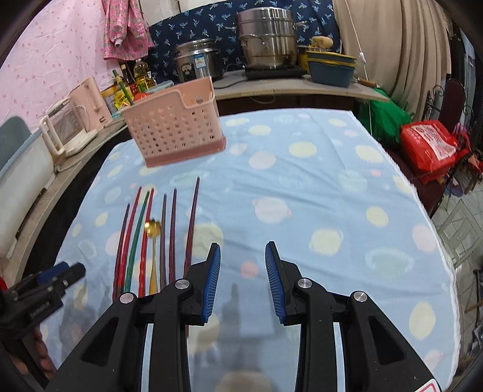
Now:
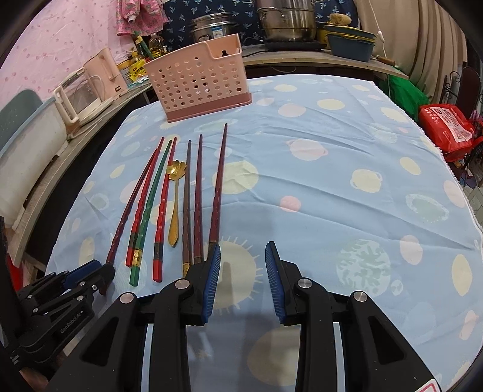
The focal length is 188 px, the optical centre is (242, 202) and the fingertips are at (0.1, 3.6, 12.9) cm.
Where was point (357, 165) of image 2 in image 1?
[319, 224]
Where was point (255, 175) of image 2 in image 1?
[221, 240]
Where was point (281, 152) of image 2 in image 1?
[246, 213]
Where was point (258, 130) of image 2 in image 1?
[227, 187]
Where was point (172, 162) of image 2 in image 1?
[149, 220]
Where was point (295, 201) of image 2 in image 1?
[254, 267]
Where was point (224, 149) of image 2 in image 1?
[195, 208]
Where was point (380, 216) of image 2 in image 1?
[335, 278]
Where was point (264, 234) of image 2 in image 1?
[226, 297]
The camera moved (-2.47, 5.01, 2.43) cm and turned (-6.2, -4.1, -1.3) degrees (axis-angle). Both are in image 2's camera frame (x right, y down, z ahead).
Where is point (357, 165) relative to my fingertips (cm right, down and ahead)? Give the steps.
Match in image 1: (319, 224)
Lens distortion: too large to triangulate
Depth ≈ 18.3 cm
Right of the camera ≈ 13.2 cm
Down from the camera ≈ -4.3 cm
Offset = (right, down, depth) - fingertips = (13.2, -4.3, 18.3) - (0.1, 3.6, 12.9) = (13.1, -7.9, 5.4) cm
Is that point where the fingertips would close? no
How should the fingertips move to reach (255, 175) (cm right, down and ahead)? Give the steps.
Match in image 1: (221, 240)
Lens distortion: small
Corrected for the turn = (221, 240) rotated by (6.2, 4.1, 1.3) degrees = (234, 219)
Parallax in y = 219 - 175 = 44 px
Pixels from centre = 219 - 202 = 17 px
Depth = (focal length × move down - pixels from centre × move ahead) / parallax = (188 × 5.01 - 17 × 2.43) / 44 = (941.88 - 41.31) / 44 = 900.57 / 44 = 20.5 cm
Right of the camera = (x - centre x) × depth / focal length = (255 - 242) × 20.5 / 188 = 1.4 cm
Down from the camera = (y - centre y) × depth / focal length = (175 - 202) × 20.5 / 188 = -2.9 cm
Offset = (right, down, depth) - fingertips = (1.4, -2.9, 20.5) - (0.1, 3.6, 12.9) = (1.3, -6.5, 7.6) cm
Is that point where the fingertips would close? no
